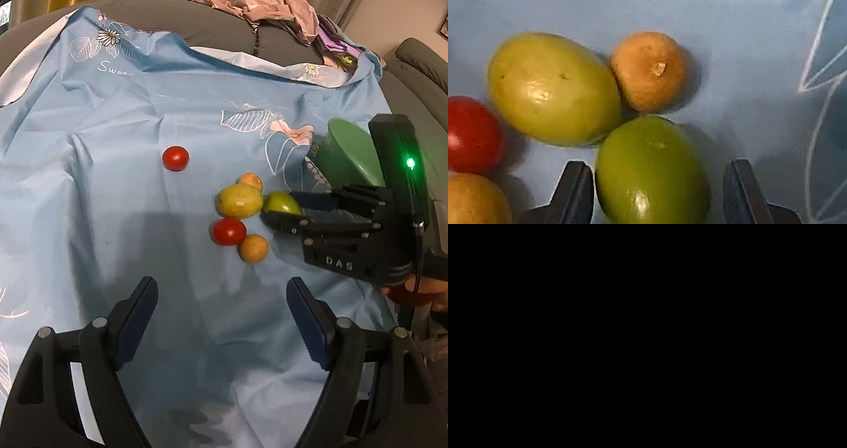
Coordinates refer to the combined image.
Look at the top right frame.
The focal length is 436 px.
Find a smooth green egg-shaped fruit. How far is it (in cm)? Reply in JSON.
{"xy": [655, 202], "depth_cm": 10.4}
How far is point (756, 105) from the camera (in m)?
0.15
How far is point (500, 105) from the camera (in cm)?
13.2
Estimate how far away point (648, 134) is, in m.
0.12
